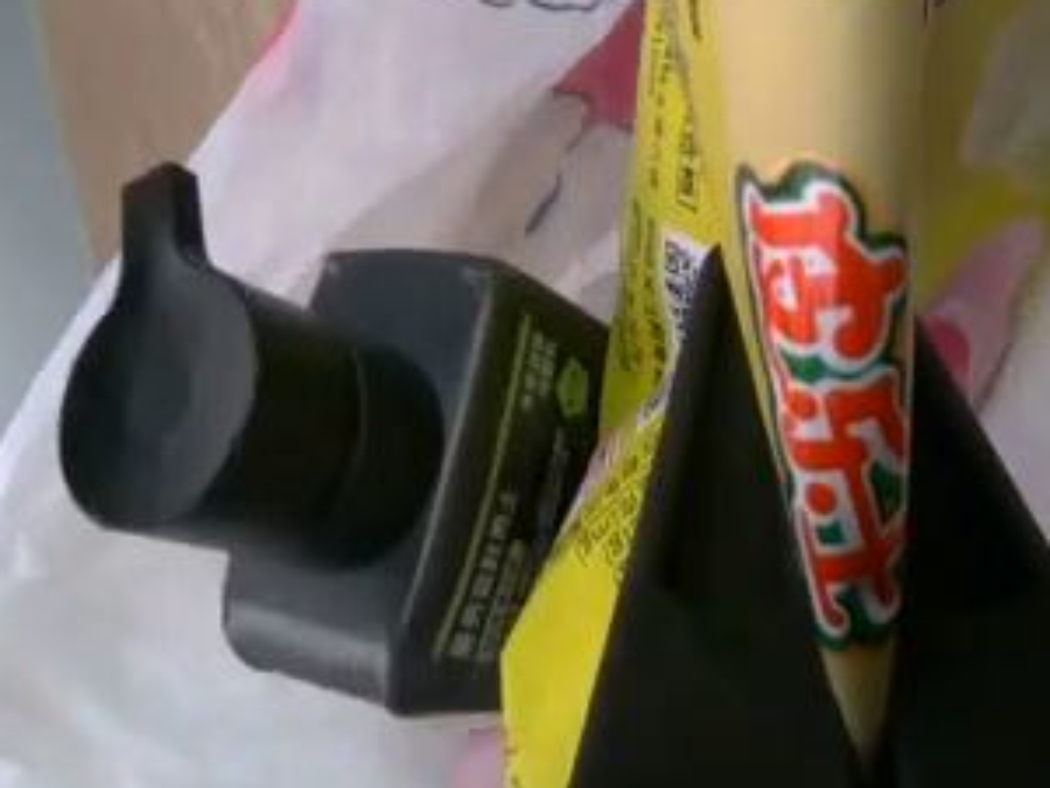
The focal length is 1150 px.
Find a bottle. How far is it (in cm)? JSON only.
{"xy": [348, 439], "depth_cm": 13.8}
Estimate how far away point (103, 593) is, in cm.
18.8
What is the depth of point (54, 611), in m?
0.182
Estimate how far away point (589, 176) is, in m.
0.240
